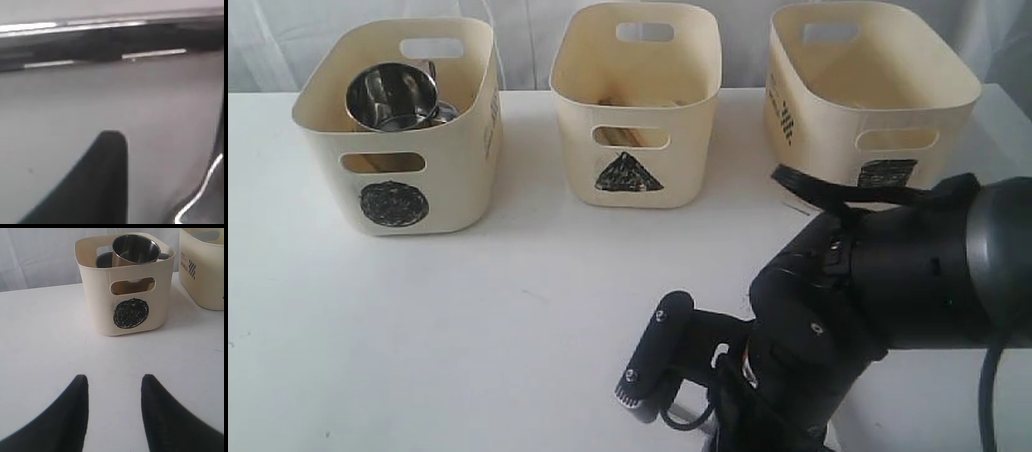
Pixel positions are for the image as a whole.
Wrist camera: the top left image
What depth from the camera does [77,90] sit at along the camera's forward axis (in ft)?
0.469

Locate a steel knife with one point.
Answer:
(60, 41)

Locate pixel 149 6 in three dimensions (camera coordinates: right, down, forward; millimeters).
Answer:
(9, -27, 135)

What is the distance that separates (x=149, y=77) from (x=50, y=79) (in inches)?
1.00

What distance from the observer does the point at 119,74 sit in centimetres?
14.1

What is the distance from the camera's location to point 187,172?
0.149 metres

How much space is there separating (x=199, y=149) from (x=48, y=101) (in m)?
0.043

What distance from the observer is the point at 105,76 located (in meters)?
0.142

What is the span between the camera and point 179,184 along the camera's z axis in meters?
0.151

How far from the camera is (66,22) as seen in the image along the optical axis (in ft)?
0.447

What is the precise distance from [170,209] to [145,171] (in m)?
0.014

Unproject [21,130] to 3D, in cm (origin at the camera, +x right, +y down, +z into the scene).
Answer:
(-2.3, 0.4, 14.7)

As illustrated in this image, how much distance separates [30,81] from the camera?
14.2cm

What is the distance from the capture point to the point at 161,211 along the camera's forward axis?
0.154 m
